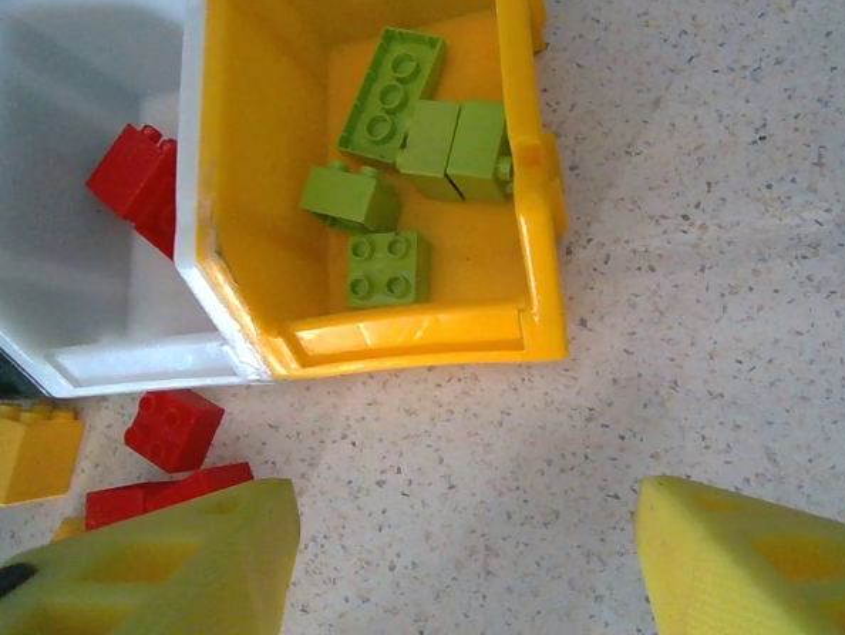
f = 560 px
### Which side would I find the yellow bin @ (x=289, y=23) on relative to my fingers, left or right?
Left.

### What's the forward offset of the yellow bin from the fingertips along the tool axis (cm)?
20.9 centimeters.

### What vertical jog, in the tool frame, puts the fingertips in line with the yellow bin (cm)?
Up 7.3 centimeters.

### Is the green brick @ (x=387, y=264) inside 30 centimeters of the manipulator's finger tips? (Y/N)
Y.

